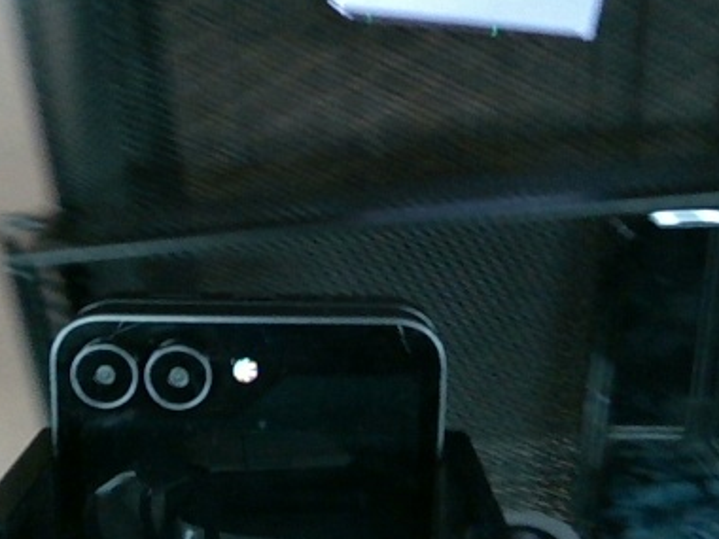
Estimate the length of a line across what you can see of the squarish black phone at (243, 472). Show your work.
Actual size: about 7.0 cm
Endpoints: (57, 472), (436, 472)
Size in pixels = 436 - 57 = 379 px
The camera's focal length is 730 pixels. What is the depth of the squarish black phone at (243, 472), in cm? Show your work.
Distance from the camera = focal length * actual size / size in pixels = 730 * 7.0 / 379 = 13.5 cm
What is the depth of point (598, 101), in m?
0.295
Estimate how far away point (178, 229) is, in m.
0.152
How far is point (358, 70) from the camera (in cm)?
28.8
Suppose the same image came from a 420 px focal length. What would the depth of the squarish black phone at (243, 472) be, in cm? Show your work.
Distance from the camera = focal length * actual size / size in pixels = 420 * 7.0 / 379 = 7.8 cm
